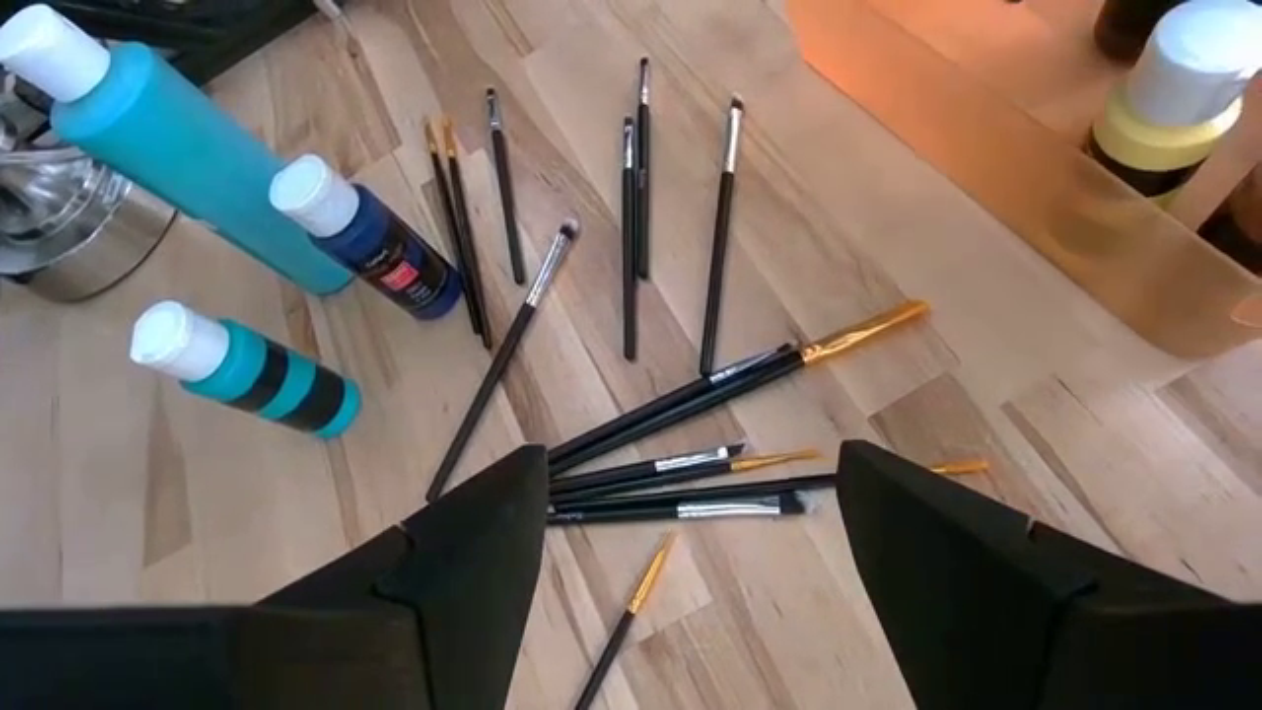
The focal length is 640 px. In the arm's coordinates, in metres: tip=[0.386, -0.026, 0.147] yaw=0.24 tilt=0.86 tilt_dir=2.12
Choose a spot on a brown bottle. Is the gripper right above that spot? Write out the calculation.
Brown bottle: at (1229, 229)
Spot straight below the gripper: (809, 571)
Gap right in the picture: about 0.137 m
Gap up in the picture: about 0.085 m
Picture right, in the arm's axes = (cos(yaw), sin(yaw)) = (cos(0.24), sin(0.24)) = (0.971, 0.238)
Picture up, in the arm's axes = (-sin(yaw), cos(yaw)) = (-0.238, 0.971)
Move = gap right * picture right + gap up * picture up = 0.137 * (0.971, 0.238) + 0.085 * (-0.238, 0.971) = (0.113, 0.115) m
New position = tip + move = (0.386, -0.026) + (0.113, 0.115) = (0.499, 0.089) m
Distance to move = sqrt(0.113^2 + 0.115^2) = 0.161 m
Lined up (within 0.02 m)? 0.161 >= 0.02, so no
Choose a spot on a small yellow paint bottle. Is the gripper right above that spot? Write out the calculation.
Small yellow paint bottle: at (1176, 101)
Spot straight below the gripper: (809, 571)
Gap right in the picture: about 0.123 m
Gap up in the picture: about 0.111 m
Picture right, in the arm's axes = (cos(yaw), sin(yaw)) = (cos(0.24), sin(0.24)) = (0.971, 0.238)
Picture up, in the arm's axes = (-sin(yaw), cos(yaw)) = (-0.238, 0.971)
Move = gap right * picture right + gap up * picture up = 0.123 * (0.971, 0.238) + 0.111 * (-0.238, 0.971) = (0.093, 0.137) m
New position = tip + move = (0.386, -0.026) + (0.093, 0.137) = (0.479, 0.111) m
Distance to move = sqrt(0.093^2 + 0.137^2) = 0.166 m
Lined up (within 0.02 m)? 0.166 >= 0.02, so no
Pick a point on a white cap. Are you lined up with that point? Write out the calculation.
White cap: at (178, 336)
Spot straight below the gripper: (809, 571)
Gap right in the picture: about -0.215 m
Gap up in the picture: about 0.080 m
Picture right, in the arm's axes = (cos(yaw), sin(yaw)) = (cos(0.24), sin(0.24)) = (0.971, 0.238)
Picture up, in the arm's axes = (-sin(yaw), cos(yaw)) = (-0.238, 0.971)
Move = gap right * picture right + gap up * picture up = -0.215 * (0.971, 0.238) + 0.080 * (-0.238, 0.971) = (-0.228, 0.027) m
New position = tip + move = (0.386, -0.026) + (-0.228, 0.027) = (0.158, 0.001) m
Distance to move = sqrt((-0.228)^2 + 0.027^2) = 0.230 m
Lined up (within 0.02 m)? 0.230 >= 0.02, so no
